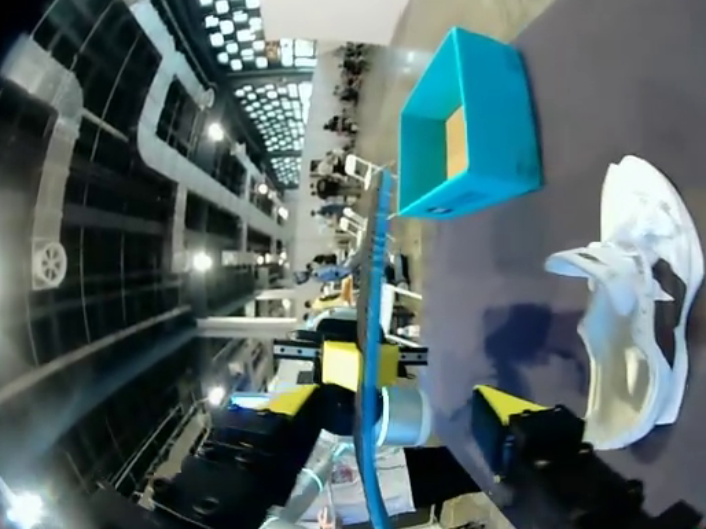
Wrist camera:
Is point (581, 124) out past 0.6 meters from the camera? True or false?
Answer:
false
Is point (279, 169) farther from the camera than point (198, 158), or is it the other way around? Tell me briefly.
Answer:
Point (279, 169) lies farther out.
How far does the camera sit from point (190, 150)? Tell me briefly.
Answer:
Its depth is about 5.4 meters.
Between point (353, 40) and point (268, 283), which is at greater depth? Tell me briefly.
Answer:
That would be point (268, 283).
From point (279, 169), how far is point (268, 283)? Tell me briefly.
Answer:
About 3.0 meters apart.
In this photo, does point (276, 99) lie less than 4.2 meters from the point the shot was taken from? True or false?
Answer:
false
